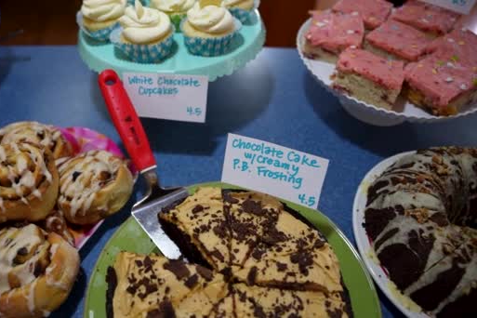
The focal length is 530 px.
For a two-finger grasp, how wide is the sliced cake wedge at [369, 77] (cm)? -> 5.9
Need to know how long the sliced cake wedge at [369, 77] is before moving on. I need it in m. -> 0.087
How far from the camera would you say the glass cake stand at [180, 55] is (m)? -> 0.667
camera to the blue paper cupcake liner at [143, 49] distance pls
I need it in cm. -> 63.4
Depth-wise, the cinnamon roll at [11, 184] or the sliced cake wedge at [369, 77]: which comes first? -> cinnamon roll
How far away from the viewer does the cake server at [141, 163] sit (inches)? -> 23.1
